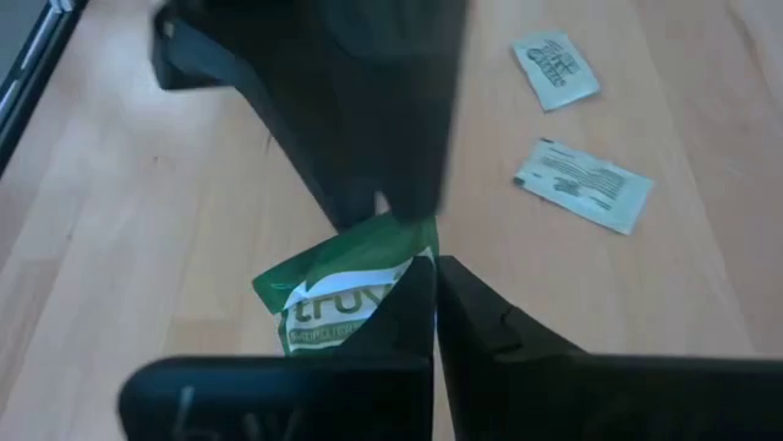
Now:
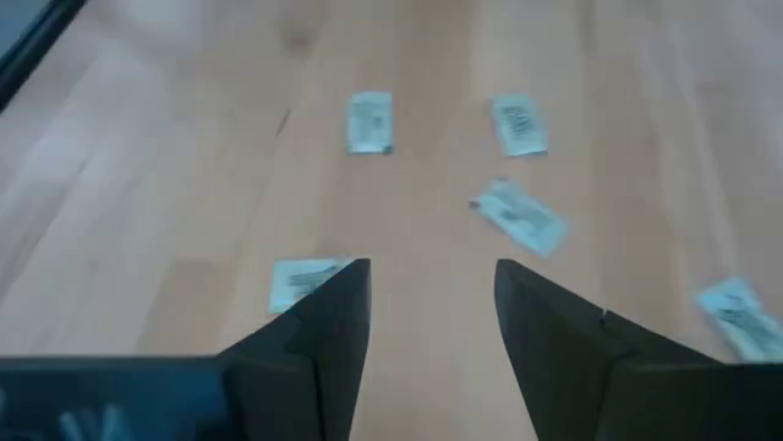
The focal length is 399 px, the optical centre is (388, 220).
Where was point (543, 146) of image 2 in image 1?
[593, 87]
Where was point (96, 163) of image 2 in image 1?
[84, 224]
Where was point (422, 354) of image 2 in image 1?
hidden
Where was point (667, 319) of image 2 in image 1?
out of view
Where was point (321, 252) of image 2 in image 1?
hidden
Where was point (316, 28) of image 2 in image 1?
hidden
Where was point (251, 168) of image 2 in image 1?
[244, 194]
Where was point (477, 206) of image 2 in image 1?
[523, 182]
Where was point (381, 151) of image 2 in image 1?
hidden
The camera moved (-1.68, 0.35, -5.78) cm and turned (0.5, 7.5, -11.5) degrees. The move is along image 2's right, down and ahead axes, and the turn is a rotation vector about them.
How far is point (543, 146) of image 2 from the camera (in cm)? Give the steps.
Same point in image 1: (593, 87)
Lens distortion: small
With the camera's turn undone = (593, 87) rotated by (-0.5, -7.5, 11.5) degrees = (551, 134)
Shift in y = 134 - 146 = -12 px
Pixels from centre = 134 - 220 = -86 px
Depth = (focal length * move down - pixels from centre * move ahead) / shift = (399 * 0.35 - (-86) * (-5.78)) / (-12) = (139.65 - 497.08) / (-12) = -357.43 / (-12) = 29.8 cm
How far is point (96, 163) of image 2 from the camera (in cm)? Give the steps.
Same point in image 1: (84, 224)
Lens distortion: small
With the camera's turn undone = (84, 224) rotated by (-0.5, -7.5, 11.5) degrees = (-2, 155)
Shift in x = -2 - 96 = -98 px
Pixels from centre = -2 - 388 = -390 px
Depth = (focal length * move right - pixels from centre * move ahead) / shift = (399 * (-1.68) - (-390) * (-5.78)) / (-98) = (-670.32 - 2254.2) / (-98) = -2924.52 / (-98) = 29.8 cm
